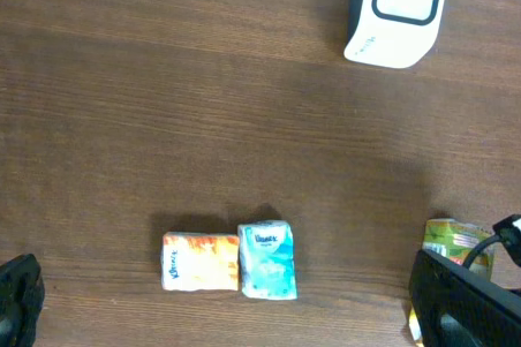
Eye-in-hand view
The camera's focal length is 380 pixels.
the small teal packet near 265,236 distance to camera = 371 millimetres
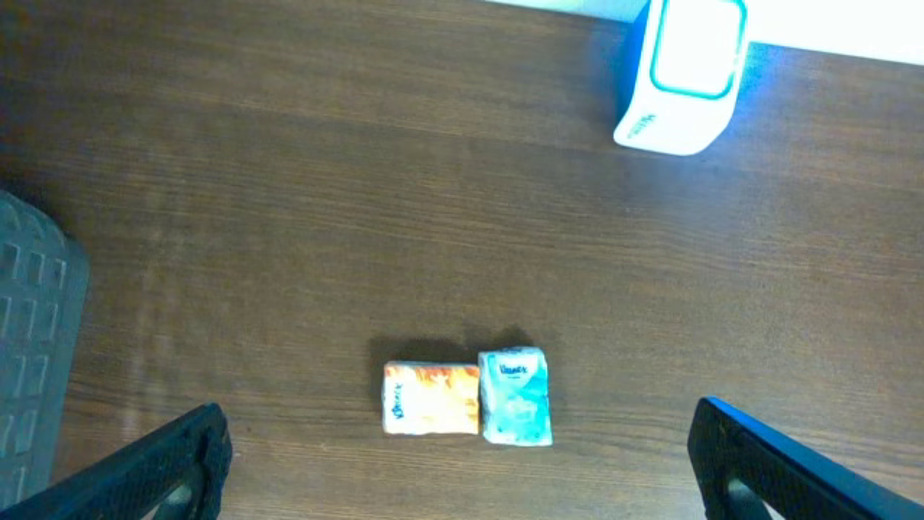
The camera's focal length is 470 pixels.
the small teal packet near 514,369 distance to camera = 370 millimetres
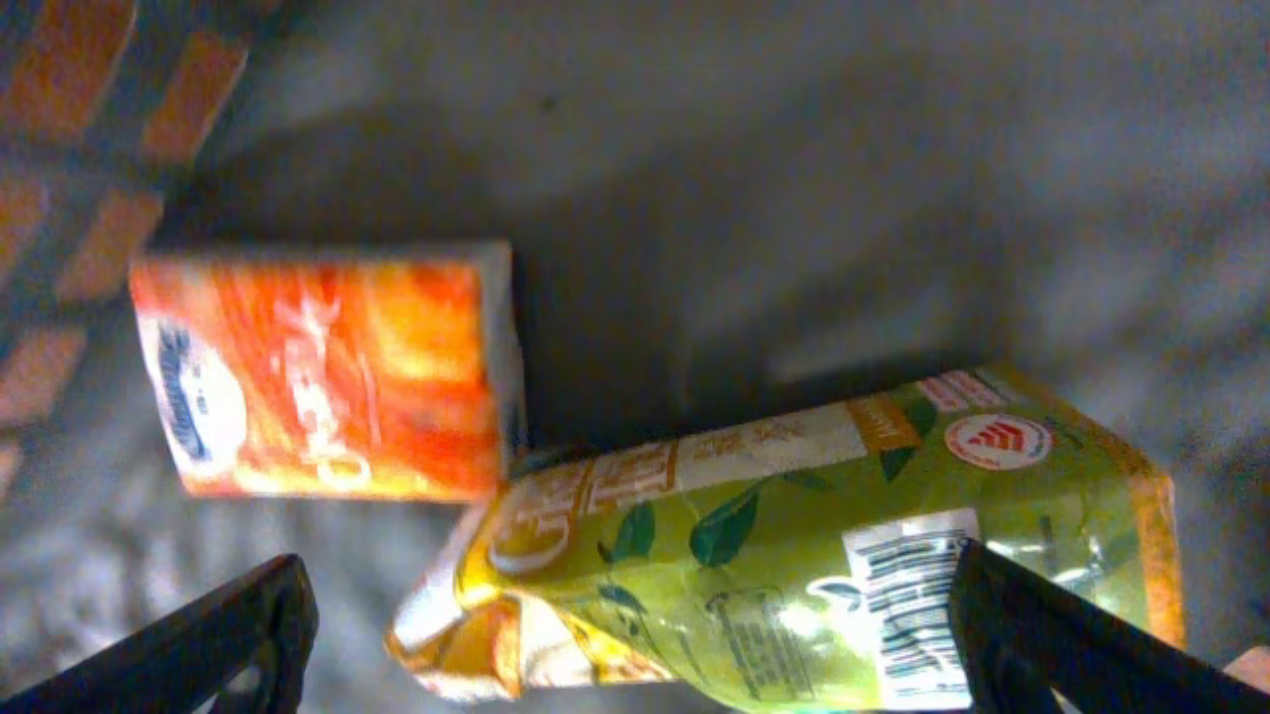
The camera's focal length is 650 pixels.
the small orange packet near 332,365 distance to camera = 129 millimetres
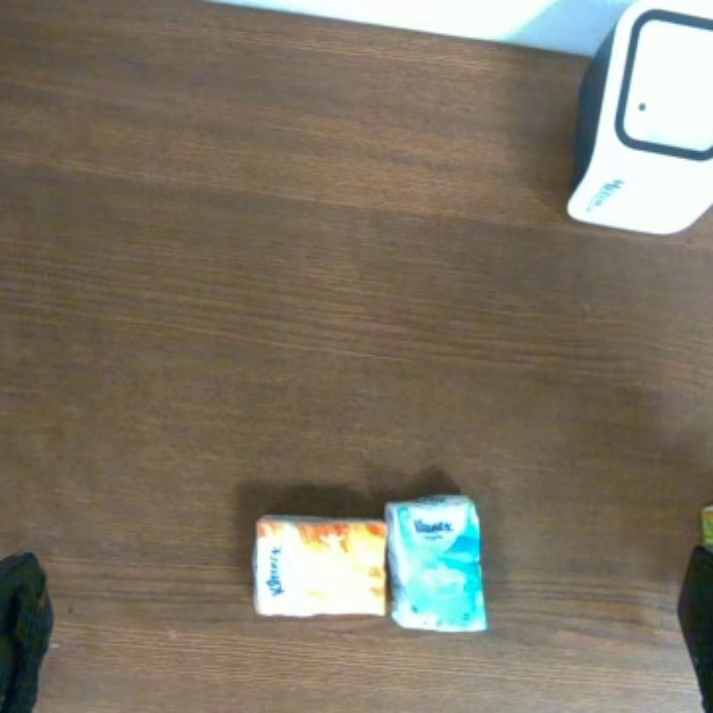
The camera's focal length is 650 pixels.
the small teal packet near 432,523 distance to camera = 371 millimetres
